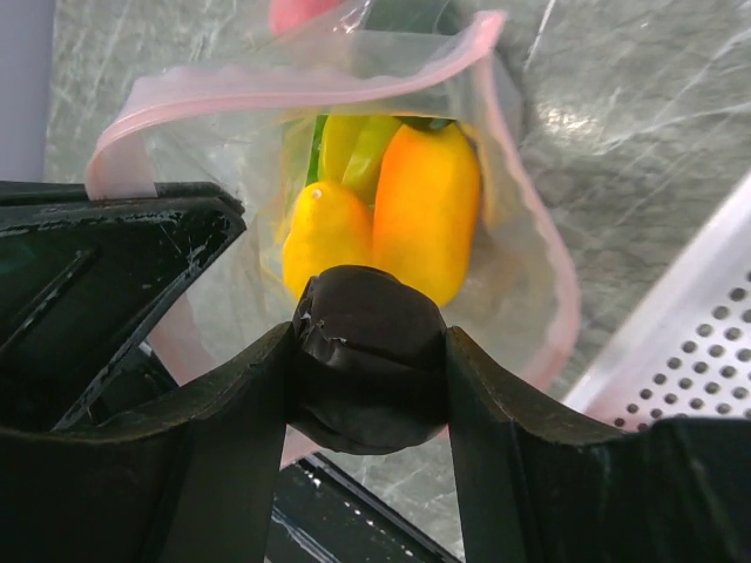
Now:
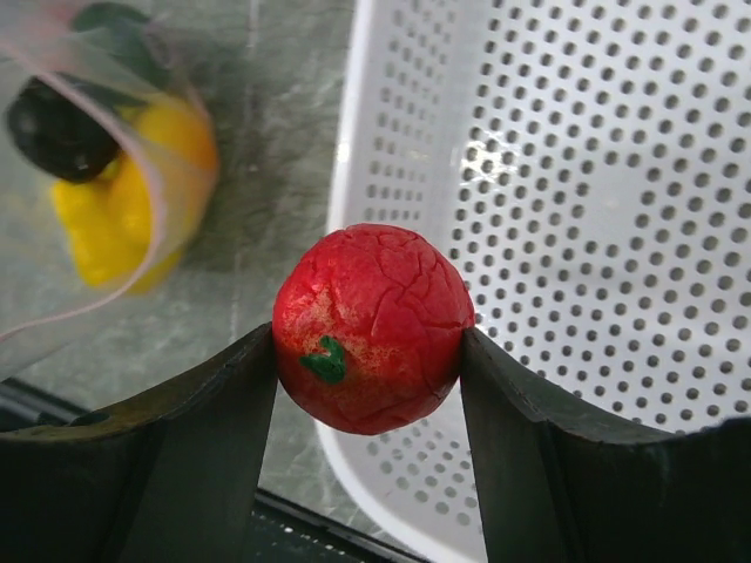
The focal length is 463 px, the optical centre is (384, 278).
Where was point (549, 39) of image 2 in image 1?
out of view
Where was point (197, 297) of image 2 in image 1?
hidden
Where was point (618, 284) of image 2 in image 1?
out of view
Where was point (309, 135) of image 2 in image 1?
[575, 185]
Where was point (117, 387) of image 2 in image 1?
hidden
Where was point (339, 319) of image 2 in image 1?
moved
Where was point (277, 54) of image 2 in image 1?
[564, 74]
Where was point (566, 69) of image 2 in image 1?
out of view
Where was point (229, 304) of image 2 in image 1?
hidden
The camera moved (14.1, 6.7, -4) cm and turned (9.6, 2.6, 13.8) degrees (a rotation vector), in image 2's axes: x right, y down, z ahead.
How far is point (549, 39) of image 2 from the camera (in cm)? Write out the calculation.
Match in image 1: out of view, so can't triangulate
Estimated depth ≈ 25.0 cm
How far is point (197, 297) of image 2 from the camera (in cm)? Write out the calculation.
Match in image 1: hidden, so can't triangulate
Estimated depth ≈ 38.0 cm
